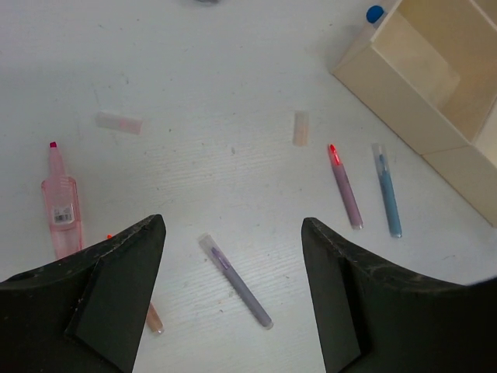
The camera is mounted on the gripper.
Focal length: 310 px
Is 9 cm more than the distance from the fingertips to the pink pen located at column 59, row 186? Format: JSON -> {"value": false}
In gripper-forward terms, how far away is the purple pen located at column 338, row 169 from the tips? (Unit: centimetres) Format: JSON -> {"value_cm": 16.6}
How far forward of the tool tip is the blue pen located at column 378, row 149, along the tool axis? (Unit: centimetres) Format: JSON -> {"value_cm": 20.2}
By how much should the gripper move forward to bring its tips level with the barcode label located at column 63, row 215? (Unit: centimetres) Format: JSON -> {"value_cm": 6.9}
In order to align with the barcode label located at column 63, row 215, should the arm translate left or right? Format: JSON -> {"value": "left"}
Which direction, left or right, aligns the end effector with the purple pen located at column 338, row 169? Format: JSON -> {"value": "right"}
